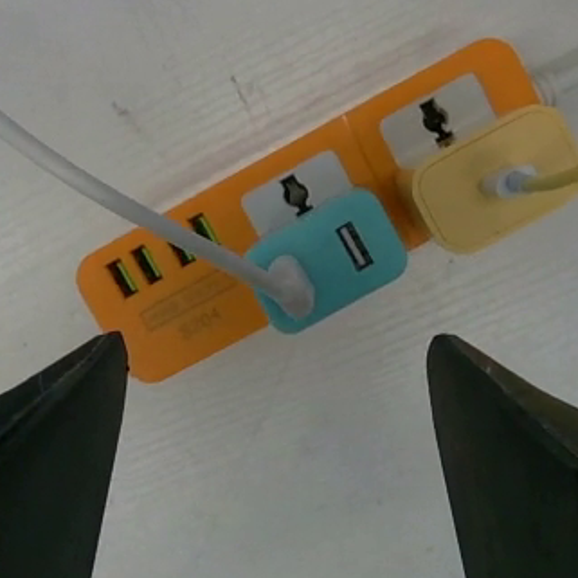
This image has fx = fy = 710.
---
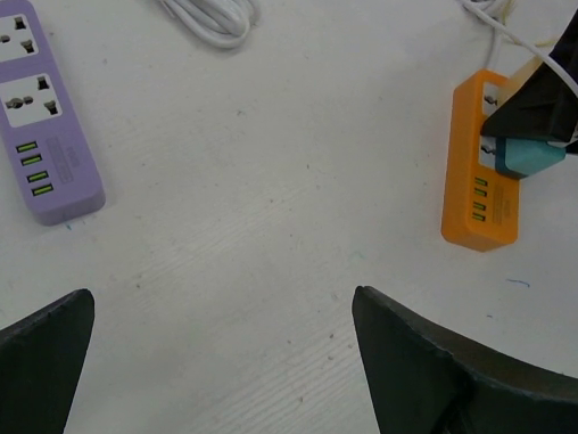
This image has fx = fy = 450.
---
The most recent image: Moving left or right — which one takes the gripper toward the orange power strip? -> Right
